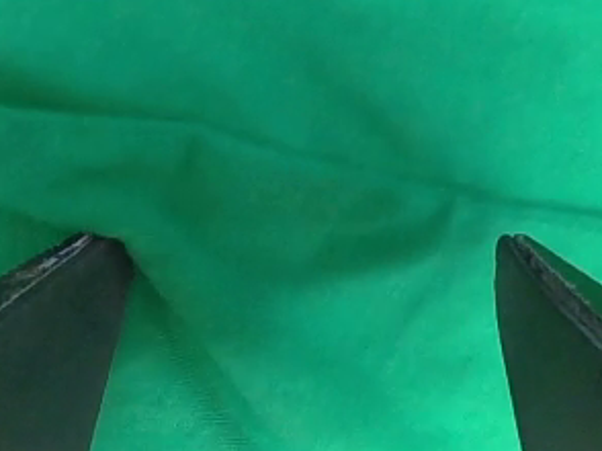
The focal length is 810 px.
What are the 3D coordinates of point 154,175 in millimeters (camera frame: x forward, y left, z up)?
(148, 27, 9)

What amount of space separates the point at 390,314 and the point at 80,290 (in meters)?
0.073

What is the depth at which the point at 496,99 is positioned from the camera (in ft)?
0.529

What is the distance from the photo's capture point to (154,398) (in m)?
0.169

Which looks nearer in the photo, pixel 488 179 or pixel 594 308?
pixel 594 308

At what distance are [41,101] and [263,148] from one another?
0.041 metres

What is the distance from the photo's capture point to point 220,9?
138mm

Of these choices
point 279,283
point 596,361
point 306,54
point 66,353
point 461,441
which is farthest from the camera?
point 461,441

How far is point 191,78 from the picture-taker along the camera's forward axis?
0.143m

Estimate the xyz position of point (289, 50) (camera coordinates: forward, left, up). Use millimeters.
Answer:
(145, 2, 32)

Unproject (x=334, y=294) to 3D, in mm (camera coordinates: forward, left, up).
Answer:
(171, -7, -14)

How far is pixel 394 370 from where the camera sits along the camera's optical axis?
18.5 cm

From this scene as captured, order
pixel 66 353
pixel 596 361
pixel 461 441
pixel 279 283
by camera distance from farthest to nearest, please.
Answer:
1. pixel 461 441
2. pixel 279 283
3. pixel 66 353
4. pixel 596 361

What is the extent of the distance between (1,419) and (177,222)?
0.059 m

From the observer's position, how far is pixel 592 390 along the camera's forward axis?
9.3 centimetres

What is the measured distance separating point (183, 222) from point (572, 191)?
8.5cm

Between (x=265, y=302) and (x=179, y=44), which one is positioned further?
(x=265, y=302)

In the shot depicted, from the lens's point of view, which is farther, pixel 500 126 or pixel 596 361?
pixel 500 126

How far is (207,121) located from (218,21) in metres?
0.019

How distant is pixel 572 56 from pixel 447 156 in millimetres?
32

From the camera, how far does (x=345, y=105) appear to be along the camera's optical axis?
0.503ft

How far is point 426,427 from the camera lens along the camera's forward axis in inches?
7.64

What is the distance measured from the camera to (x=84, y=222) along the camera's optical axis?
148 millimetres
